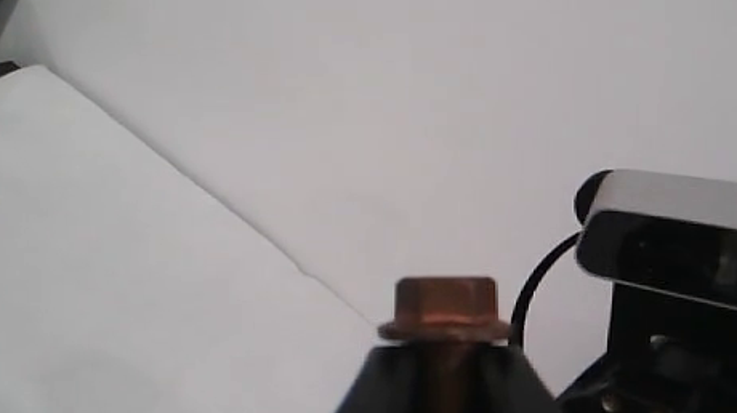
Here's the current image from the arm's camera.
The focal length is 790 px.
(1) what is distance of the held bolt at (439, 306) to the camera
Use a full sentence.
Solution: Measured from the camera, the held bolt at (439, 306) is 0.112 m away.
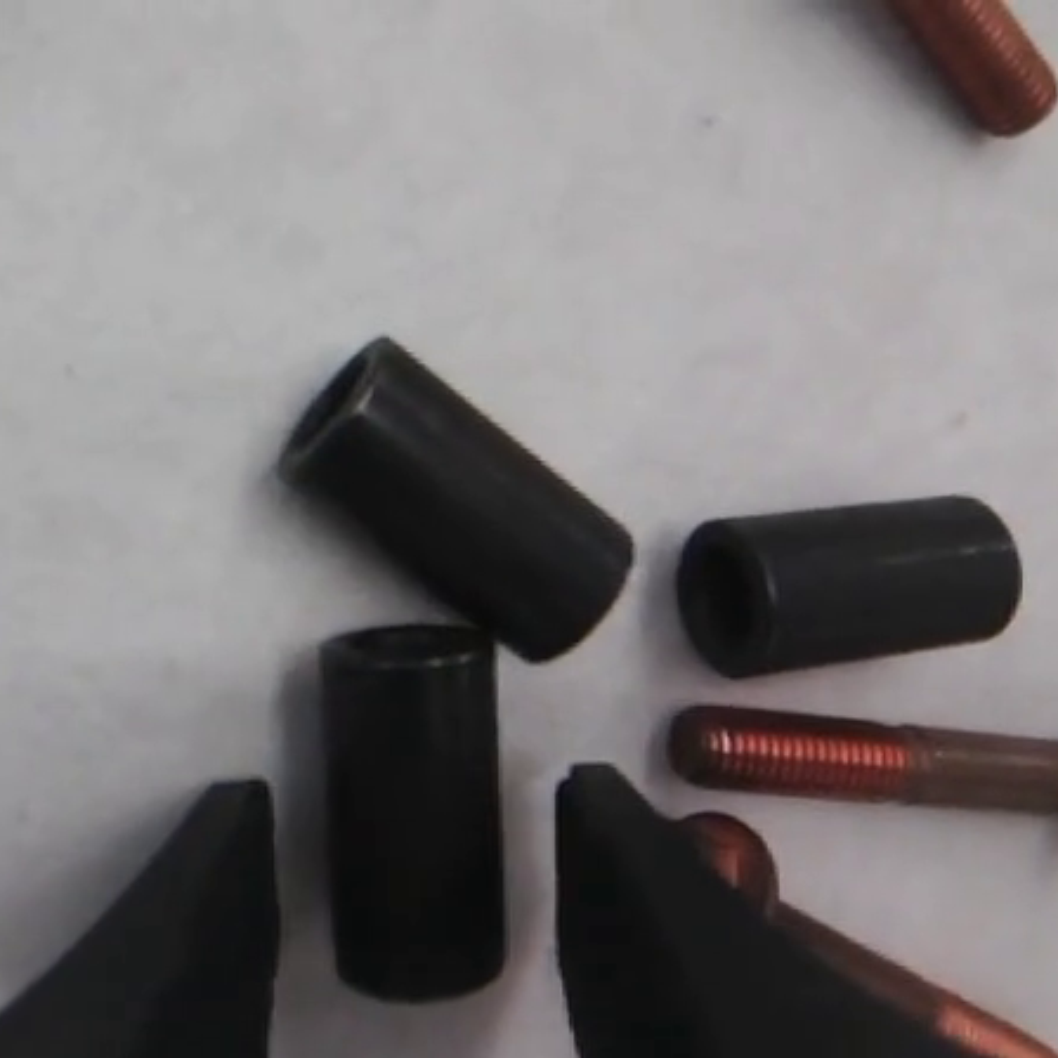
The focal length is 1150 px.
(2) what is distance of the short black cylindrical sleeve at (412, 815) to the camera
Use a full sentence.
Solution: Measured from the camera, the short black cylindrical sleeve at (412, 815) is 0.108 m away.
